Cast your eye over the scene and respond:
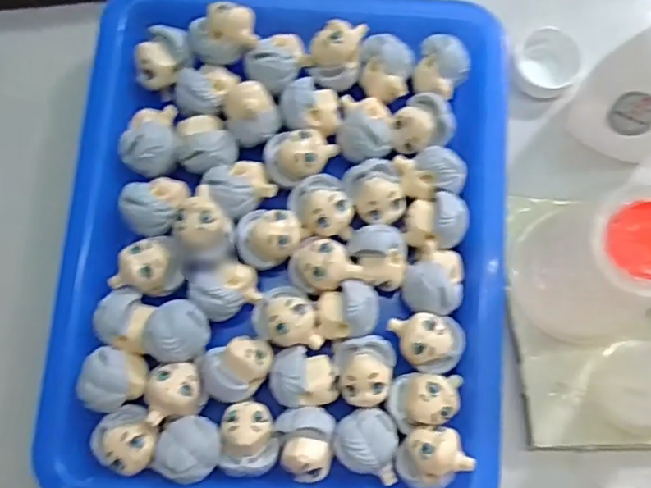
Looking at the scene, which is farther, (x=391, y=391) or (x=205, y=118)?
(x=205, y=118)

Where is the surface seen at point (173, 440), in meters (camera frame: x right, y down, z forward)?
(-0.056, 0.073, 0.214)

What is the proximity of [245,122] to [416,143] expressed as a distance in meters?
0.072

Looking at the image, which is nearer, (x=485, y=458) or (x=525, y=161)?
(x=485, y=458)

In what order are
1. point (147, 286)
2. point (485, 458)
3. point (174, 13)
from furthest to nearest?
point (174, 13), point (147, 286), point (485, 458)

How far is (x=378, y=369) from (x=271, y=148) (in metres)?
0.103

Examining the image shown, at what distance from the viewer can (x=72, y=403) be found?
223mm

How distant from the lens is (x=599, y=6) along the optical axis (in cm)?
28.8

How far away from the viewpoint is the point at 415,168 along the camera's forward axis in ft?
0.803

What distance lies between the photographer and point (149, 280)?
0.761ft

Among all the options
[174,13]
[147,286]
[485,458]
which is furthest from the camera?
[174,13]

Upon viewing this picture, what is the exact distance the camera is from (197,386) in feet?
0.734

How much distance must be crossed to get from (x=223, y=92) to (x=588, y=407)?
0.657ft

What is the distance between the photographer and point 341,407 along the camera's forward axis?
9.05 inches

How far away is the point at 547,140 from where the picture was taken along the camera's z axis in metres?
0.271

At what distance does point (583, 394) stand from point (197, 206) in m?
0.173

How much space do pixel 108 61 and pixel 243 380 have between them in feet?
0.481

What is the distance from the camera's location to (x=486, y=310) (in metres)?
0.227

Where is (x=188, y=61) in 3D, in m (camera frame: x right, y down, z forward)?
(-0.059, -0.079, 0.262)

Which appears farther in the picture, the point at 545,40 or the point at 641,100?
the point at 545,40

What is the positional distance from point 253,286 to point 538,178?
0.463 feet

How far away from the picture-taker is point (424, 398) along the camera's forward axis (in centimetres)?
21.5

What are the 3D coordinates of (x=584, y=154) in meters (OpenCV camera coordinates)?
(0.120, -0.041, 0.270)
